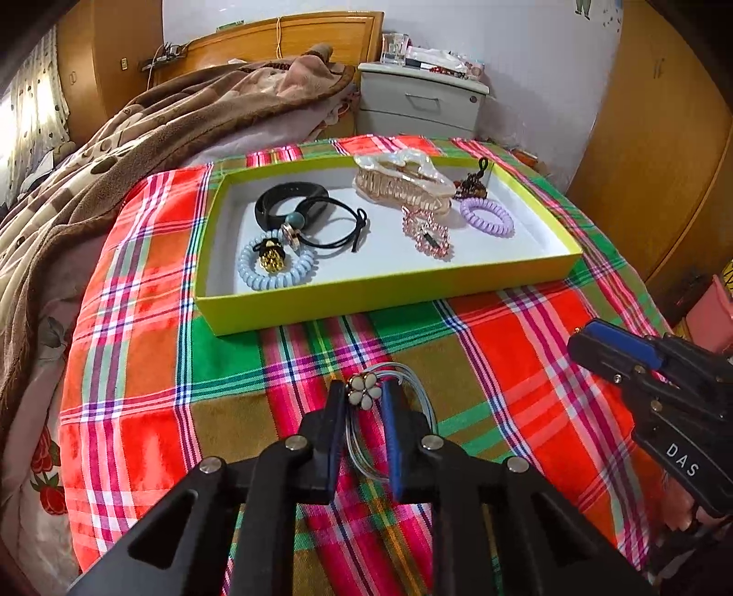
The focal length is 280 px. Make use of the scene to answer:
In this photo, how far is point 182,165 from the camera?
349 mm

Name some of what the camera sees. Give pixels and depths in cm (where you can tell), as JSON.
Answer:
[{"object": "grey hair tie", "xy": [365, 390]}, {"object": "yellow tray", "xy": [385, 293], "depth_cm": 15.6}]

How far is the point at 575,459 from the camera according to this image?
116 millimetres

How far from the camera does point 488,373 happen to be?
0.486ft

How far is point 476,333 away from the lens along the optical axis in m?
0.162

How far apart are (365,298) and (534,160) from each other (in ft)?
4.099

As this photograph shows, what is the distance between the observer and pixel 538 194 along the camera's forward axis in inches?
11.50

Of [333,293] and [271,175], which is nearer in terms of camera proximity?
[333,293]

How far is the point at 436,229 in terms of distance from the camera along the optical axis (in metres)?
0.215

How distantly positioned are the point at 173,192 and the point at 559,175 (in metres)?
1.546

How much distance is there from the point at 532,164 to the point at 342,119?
0.817 m

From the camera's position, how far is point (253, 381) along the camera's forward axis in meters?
0.137

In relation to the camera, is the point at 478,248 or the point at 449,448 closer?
the point at 449,448

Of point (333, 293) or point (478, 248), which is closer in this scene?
point (333, 293)

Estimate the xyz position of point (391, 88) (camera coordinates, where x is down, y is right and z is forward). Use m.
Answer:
(-0.697, 0.090, 0.656)

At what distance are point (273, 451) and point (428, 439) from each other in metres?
0.046

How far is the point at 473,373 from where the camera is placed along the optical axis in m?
0.148

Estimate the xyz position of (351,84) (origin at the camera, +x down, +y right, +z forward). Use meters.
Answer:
(-0.755, -0.036, 0.693)
